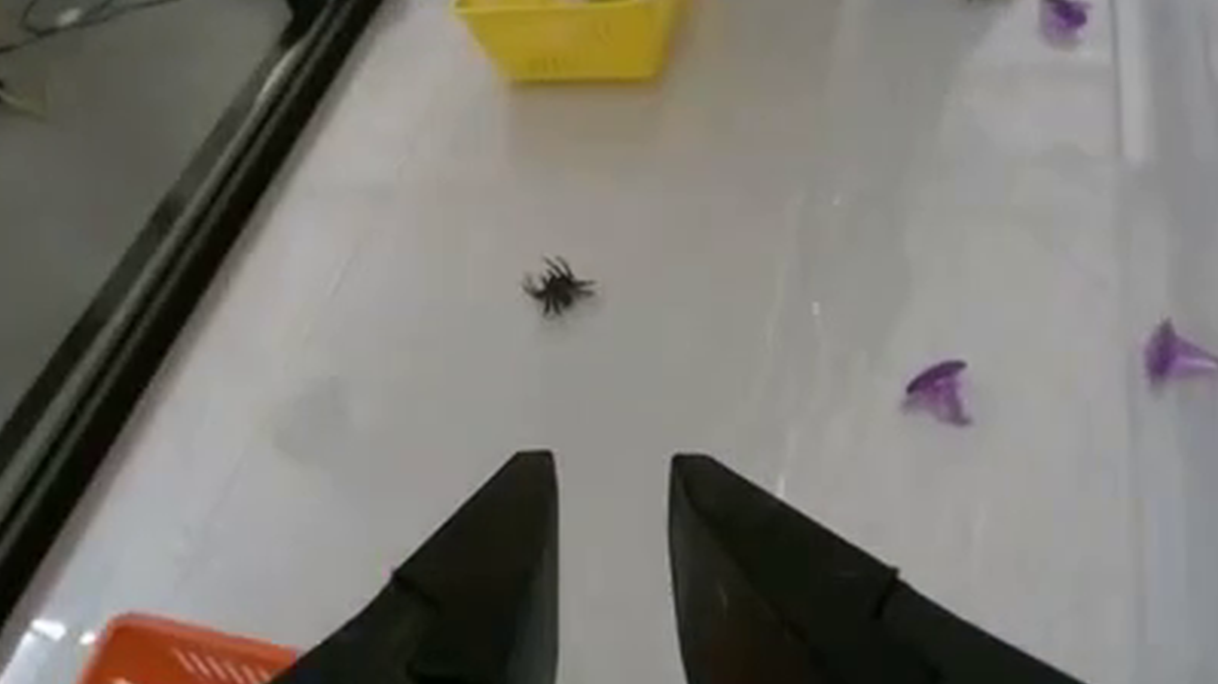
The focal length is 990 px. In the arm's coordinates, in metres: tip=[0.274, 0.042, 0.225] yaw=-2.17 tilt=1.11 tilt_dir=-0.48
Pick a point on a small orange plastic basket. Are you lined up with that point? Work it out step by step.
Small orange plastic basket: at (166, 661)
Where the gripper would land, going straight down: below the picture
Error right in the picture ≈ -0.182 m
Error up in the picture ≈ 0.082 m
Picture right, in the arm's axes = (cos(yaw), sin(yaw)) = (cos(-2.17), sin(-2.17)) = (-0.564, -0.826)
Picture up, in the arm's axes = (-sin(yaw), cos(yaw)) = (0.826, -0.564)
Move = error right × picture right + error up × picture up = -0.182 × (-0.564, -0.826) + 0.082 × (0.826, -0.564) = (0.170, 0.104) m
Target = tip + move = (0.274, 0.042) + (0.170, 0.104) = (0.444, 0.146) m
Distance to move = √(0.170² + 0.104²) = 0.199 m
Lined up (within 0.02 m)? 0.199 ≥ 0.02, so no
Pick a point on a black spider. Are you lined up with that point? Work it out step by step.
Black spider: at (560, 288)
Where the gripper would land, going straight down: below the picture
Error right in the picture ≈ -0.049 m
Error up in the picture ≈ 0.256 m
Picture right, in the arm's axes = (cos(yaw), sin(yaw)) = (cos(-2.17), sin(-2.17)) = (-0.564, -0.826)
Picture up, in the arm's axes = (-sin(yaw), cos(yaw)) = (0.826, -0.564)
Move = error right × picture right + error up × picture up = -0.049 × (-0.564, -0.826) + 0.256 × (0.826, -0.564) = (0.239, -0.104) m
Target = tip + move = (0.274, 0.042) + (0.239, -0.104) = (0.513, -0.062) m
Distance to move = √(0.239² + (-0.104)²) = 0.261 m
Lined up (within 0.02 m)? 0.261 ≥ 0.02, so no
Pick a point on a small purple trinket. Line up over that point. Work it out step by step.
Small purple trinket: at (932, 392)
Where the gripper would land, going straight down: below the picture
Error right in the picture ≈ 0.090 m
Error up in the picture ≈ 0.171 m
Picture right, in the arm's axes = (cos(yaw), sin(yaw)) = (cos(-2.17), sin(-2.17)) = (-0.564, -0.826)
Picture up, in the arm's axes = (-sin(yaw), cos(yaw)) = (0.826, -0.564)
Move = error right × picture right + error up × picture up = 0.090 × (-0.564, -0.826) + 0.171 × (0.826, -0.564) = (0.090, -0.171) m
Target = tip + move = (0.274, 0.042) + (0.090, -0.171) = (0.364, -0.129) m
Distance to move = √(0.090² + (-0.171)²) = 0.193 m
Lined up to begin with (within 0.02 m)? 0.193 ≥ 0.02, so no
